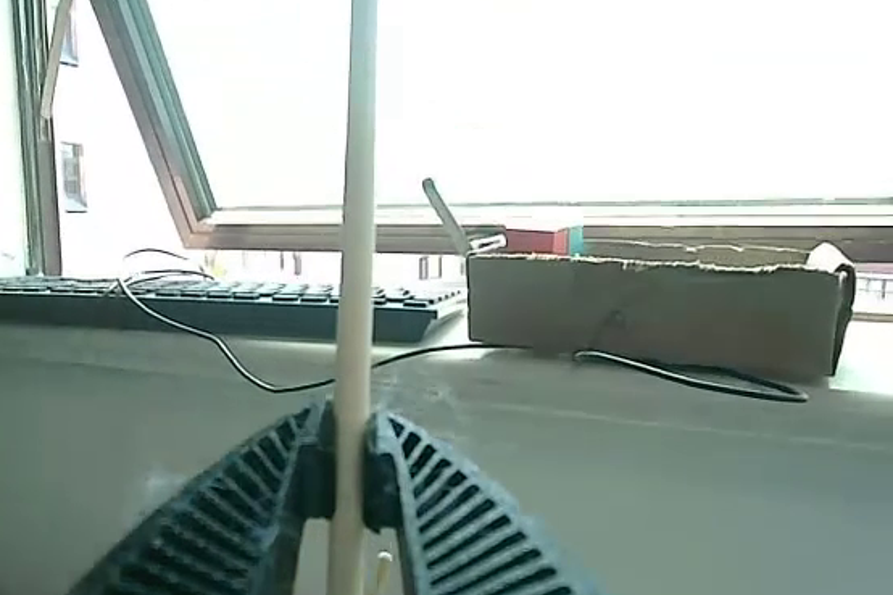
* **estimated width of the cardboard box seen at (660, 310):** 0.05 metres
* **Euclidean distance the keyboard seen at (170, 300) to the cardboard box seen at (660, 310):** 0.31 metres
* **the cardboard box seen at (660, 310) length estimate:** 0.18 metres
